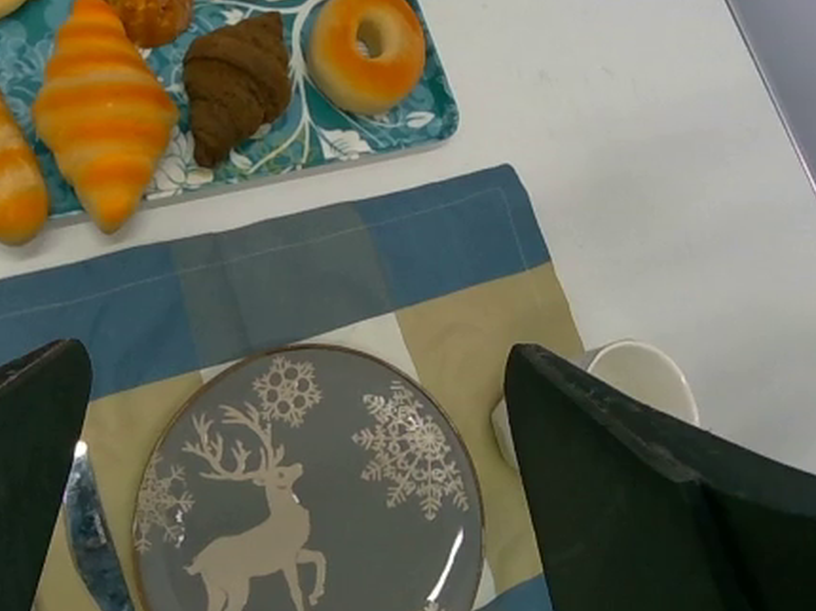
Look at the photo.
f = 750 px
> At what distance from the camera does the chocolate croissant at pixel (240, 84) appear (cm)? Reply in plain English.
Measured from the camera, the chocolate croissant at pixel (240, 84) is 46.0 centimetres away.
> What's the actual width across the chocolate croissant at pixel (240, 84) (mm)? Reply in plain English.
Side to side, the width of the chocolate croissant at pixel (240, 84) is about 65 millimetres.
